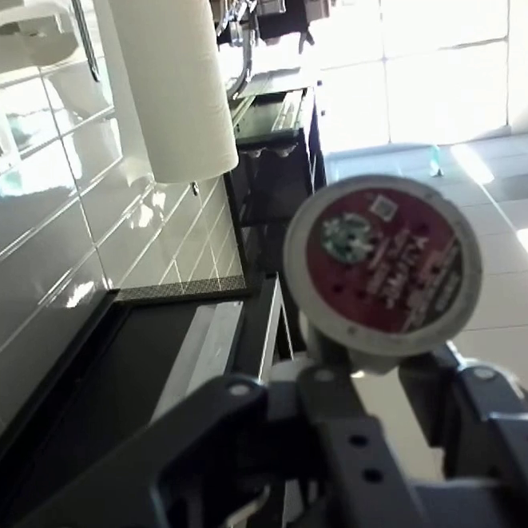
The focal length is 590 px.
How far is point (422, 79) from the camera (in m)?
4.397
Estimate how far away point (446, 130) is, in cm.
454.3
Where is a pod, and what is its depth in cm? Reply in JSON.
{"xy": [383, 264], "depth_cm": 13.6}
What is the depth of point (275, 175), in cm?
211.4
